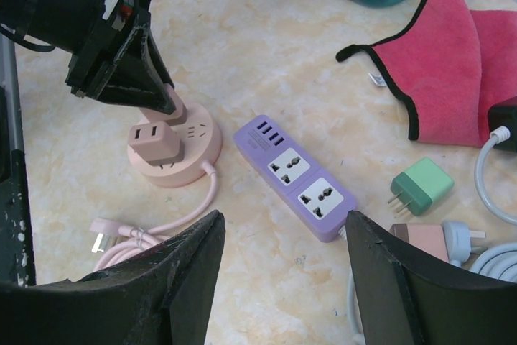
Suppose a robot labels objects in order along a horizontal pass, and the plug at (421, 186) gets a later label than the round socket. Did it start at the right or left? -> Left
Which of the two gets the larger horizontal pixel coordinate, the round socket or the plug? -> The plug
